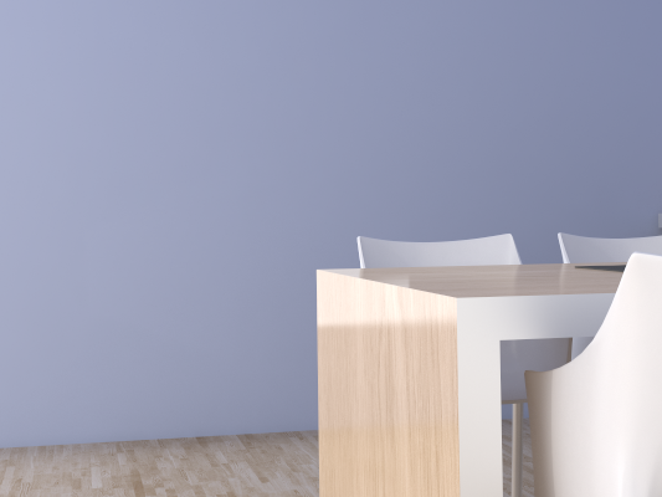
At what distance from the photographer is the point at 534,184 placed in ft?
15.1

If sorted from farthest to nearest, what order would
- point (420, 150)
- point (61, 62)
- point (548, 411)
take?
point (420, 150) > point (61, 62) > point (548, 411)

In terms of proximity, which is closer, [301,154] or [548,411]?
[548,411]

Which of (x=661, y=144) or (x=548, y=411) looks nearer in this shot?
(x=548, y=411)

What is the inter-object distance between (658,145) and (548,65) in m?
0.61

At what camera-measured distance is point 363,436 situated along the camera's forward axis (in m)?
2.26

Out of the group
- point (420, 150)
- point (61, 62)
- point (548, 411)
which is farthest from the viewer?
point (420, 150)

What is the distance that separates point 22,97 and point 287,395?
5.07 feet

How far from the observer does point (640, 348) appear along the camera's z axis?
4.96 feet

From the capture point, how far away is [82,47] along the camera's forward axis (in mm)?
4183

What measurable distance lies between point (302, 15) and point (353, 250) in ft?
3.17

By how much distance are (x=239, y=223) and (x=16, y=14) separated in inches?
45.8

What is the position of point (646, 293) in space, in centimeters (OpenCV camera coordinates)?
(43, 6, 150)

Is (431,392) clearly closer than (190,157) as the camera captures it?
Yes

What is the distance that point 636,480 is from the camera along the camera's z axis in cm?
154

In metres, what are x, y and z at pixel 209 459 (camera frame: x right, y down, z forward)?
(-0.43, 0.74, 3.92)

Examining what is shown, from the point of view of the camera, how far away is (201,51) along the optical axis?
4.29 metres

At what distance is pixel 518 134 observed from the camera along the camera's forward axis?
15.1 feet

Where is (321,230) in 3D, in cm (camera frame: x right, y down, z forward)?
(-4, -7, 441)

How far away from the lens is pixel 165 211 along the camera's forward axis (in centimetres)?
427

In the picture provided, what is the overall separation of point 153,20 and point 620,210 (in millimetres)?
2110

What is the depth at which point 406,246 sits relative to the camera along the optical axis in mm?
3013

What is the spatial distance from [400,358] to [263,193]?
2.43 metres
